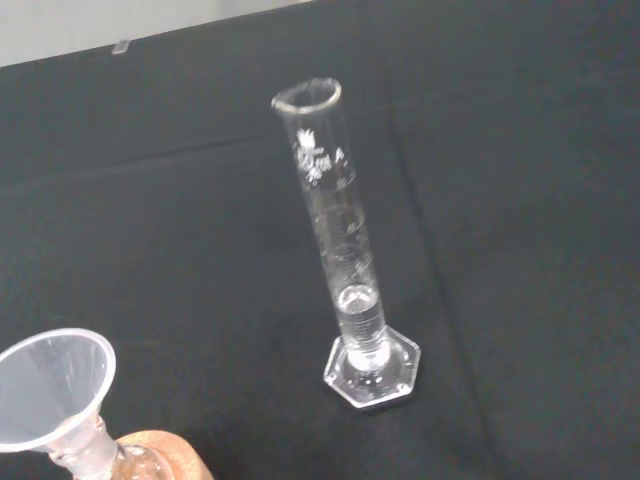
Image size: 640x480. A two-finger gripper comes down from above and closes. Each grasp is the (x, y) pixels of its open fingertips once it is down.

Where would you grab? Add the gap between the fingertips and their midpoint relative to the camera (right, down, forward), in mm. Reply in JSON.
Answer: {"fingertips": [[263, 161], [372, 136]], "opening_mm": 52, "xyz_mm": [-2, -43, 285]}

